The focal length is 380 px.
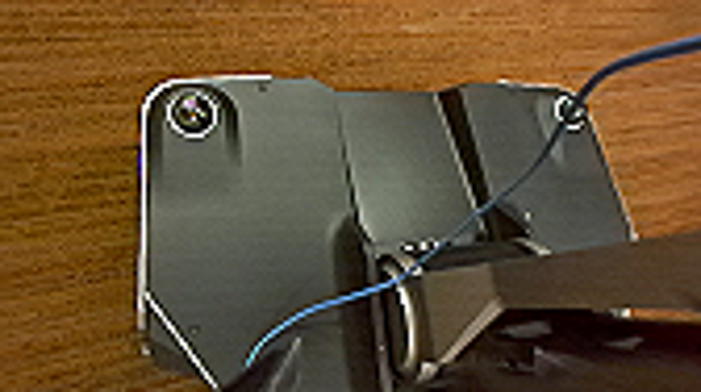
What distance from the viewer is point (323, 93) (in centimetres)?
48.5

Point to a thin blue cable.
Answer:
(506, 193)

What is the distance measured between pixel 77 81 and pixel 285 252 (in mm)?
410

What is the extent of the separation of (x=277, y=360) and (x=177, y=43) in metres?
0.61

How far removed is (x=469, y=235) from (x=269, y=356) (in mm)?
436

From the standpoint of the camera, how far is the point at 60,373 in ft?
1.83

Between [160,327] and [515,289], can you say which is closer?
[515,289]

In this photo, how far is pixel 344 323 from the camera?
386mm

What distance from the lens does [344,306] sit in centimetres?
39.0

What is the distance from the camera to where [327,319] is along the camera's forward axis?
0.38 meters

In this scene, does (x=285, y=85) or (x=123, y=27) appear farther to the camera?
(x=123, y=27)

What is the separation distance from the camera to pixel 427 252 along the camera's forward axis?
1.241ft

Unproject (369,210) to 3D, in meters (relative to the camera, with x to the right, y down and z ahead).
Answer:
(0.024, 0.018, 0.478)

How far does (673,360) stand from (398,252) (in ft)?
0.69

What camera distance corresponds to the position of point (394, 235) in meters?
0.47

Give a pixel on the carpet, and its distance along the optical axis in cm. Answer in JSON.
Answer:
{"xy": [73, 64], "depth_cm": 55.5}

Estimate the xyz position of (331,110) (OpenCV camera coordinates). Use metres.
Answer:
(-0.024, -0.109, 0.479)

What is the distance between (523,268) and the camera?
0.24 meters

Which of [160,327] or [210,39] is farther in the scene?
[210,39]
